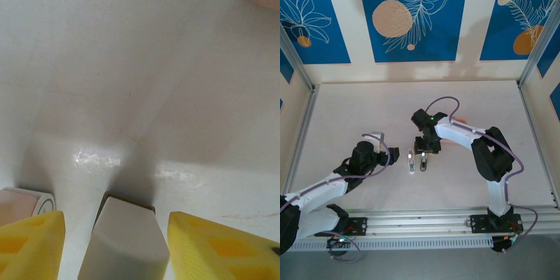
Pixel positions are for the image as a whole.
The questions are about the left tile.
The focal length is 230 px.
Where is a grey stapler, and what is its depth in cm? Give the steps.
Location: (125, 248)
Edge pixels: (91, 236), (168, 260)
Size in the image = √((168 - 91)² + (260 - 236)²) = 81 px
Real size ≈ 2.5 cm
Depth = focal length × real size / size in the image = 230 × 2.5 / 81 = 7.1 cm
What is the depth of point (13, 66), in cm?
11.0
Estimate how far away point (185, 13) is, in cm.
8.7
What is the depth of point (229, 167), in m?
0.108
